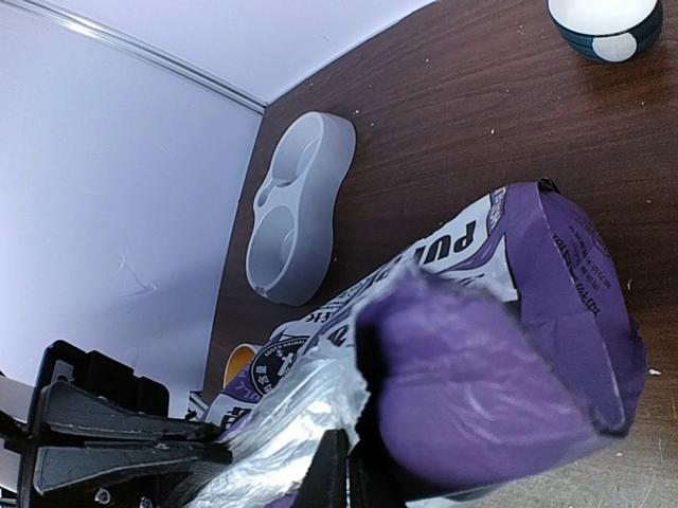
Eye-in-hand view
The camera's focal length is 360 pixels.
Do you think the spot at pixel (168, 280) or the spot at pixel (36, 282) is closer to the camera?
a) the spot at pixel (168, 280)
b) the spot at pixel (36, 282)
b
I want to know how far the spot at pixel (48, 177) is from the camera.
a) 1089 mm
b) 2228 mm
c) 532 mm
c
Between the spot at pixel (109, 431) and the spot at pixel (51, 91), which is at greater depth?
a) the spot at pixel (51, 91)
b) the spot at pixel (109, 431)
a
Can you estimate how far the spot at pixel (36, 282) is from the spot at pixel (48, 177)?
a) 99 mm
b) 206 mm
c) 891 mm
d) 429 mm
b
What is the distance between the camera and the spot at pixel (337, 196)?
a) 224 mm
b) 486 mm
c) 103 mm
b
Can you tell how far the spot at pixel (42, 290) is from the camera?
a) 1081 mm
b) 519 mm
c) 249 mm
b
